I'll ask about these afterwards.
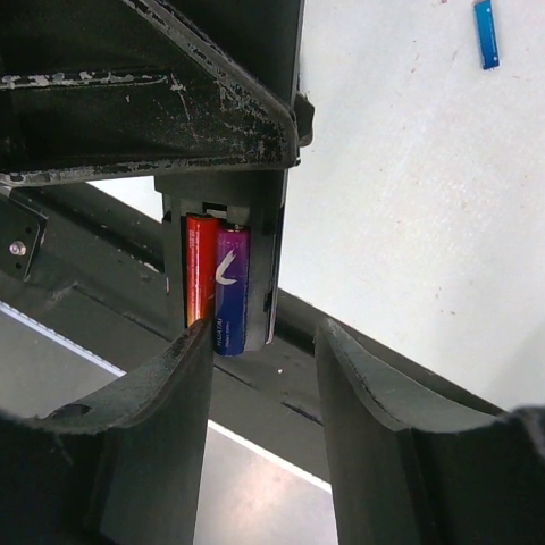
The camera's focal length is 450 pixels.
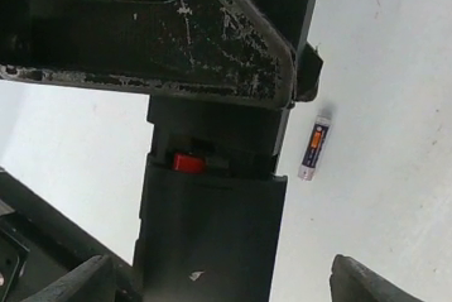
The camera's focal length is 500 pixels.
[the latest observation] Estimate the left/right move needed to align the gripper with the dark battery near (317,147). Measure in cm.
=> right: 6.1
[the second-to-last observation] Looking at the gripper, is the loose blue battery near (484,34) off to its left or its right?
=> right
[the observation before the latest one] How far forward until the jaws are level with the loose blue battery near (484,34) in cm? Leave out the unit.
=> 23.6
